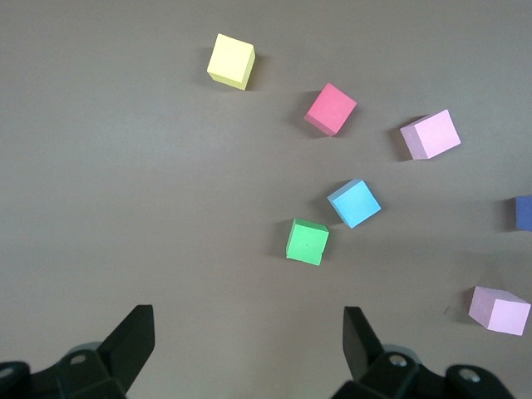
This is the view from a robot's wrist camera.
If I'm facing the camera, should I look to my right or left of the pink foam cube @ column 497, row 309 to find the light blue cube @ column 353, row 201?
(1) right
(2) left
1
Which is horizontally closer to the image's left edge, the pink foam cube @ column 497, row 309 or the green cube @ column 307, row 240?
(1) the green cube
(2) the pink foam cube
1
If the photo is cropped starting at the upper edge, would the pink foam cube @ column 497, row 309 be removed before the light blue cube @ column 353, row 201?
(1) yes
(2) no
2
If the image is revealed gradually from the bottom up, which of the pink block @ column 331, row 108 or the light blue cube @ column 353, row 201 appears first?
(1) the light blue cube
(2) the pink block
1
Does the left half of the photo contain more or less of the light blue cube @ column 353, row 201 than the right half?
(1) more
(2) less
2
